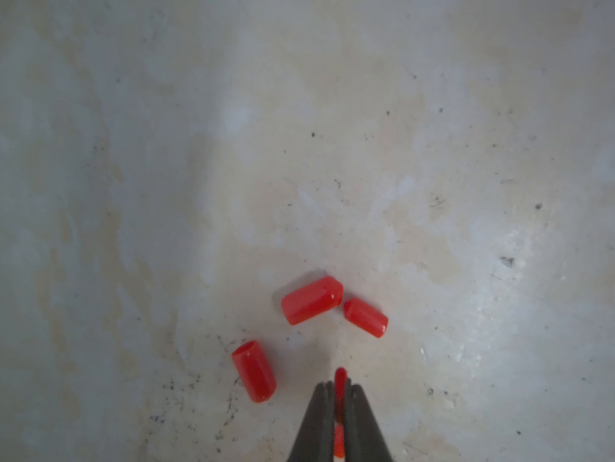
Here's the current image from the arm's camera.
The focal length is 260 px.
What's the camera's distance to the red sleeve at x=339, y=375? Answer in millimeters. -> Depth: 101 millimeters.
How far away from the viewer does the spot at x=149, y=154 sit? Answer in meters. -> Approximately 0.105 meters.
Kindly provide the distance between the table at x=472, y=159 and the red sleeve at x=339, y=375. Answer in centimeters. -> That's roughly 9.1 centimeters.
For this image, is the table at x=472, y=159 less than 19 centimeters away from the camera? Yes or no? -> yes
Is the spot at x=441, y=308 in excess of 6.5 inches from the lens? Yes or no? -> no
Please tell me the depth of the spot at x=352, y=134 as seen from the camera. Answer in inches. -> I'd estimate 3.6 inches.
